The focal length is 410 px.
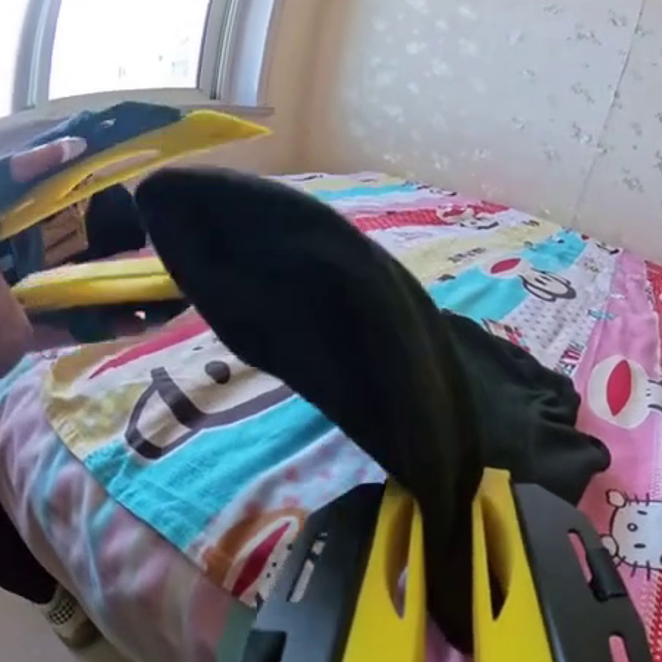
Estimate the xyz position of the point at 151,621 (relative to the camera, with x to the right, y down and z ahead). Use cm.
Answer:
(-10.0, 13.1, 16.7)

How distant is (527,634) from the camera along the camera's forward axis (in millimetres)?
51

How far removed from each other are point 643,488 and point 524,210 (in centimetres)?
144.3

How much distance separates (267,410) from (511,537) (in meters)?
0.196

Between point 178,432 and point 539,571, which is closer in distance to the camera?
point 539,571

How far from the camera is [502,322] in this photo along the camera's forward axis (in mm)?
475

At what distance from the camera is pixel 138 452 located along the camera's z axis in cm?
22.6

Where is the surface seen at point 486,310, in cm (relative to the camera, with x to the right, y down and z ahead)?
(18.7, -3.2, 49.5)

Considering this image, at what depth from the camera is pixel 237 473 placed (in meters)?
0.207

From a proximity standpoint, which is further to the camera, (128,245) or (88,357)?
(128,245)

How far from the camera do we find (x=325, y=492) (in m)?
0.196

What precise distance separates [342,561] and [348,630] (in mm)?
18

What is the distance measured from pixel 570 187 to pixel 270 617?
5.306 feet

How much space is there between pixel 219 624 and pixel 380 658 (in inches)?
5.12

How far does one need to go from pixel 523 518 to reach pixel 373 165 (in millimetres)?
1866

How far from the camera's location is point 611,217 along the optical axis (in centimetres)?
125.4

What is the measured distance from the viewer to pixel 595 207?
4.211 ft

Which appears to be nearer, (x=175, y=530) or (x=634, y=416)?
(x=175, y=530)

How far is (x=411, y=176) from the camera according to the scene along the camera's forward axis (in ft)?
5.552

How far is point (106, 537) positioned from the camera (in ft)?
0.622

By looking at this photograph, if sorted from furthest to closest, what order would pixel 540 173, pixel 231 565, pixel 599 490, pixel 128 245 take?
pixel 540 173 > pixel 128 245 > pixel 599 490 > pixel 231 565

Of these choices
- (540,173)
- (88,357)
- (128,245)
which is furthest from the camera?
(540,173)

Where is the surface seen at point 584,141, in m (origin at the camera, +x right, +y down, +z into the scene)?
(0.798, -0.735, 1.252)
